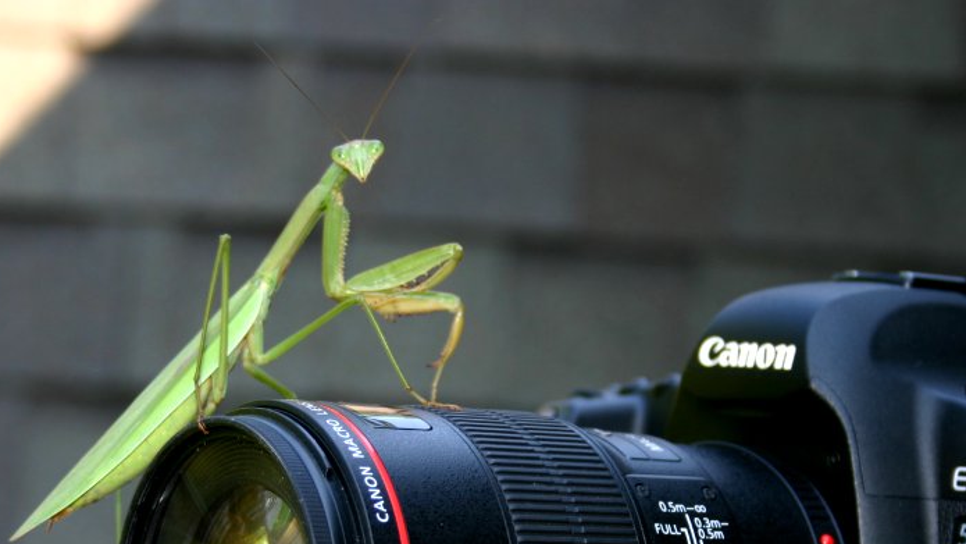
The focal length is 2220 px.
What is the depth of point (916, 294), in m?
0.442
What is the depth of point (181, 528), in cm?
41.6
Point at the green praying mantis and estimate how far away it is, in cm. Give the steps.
Location: (248, 336)
Opposite edges: (14, 536), (456, 244)
Span in the image = sqrt((456 - 14)**2 + (536 - 244)**2) = 530 px
Physical span ~ 11.2 cm
Depth = focal length * physical span / span in the image = 2220 * 11.2 / 530 = 46.9 cm
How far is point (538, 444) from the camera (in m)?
0.414
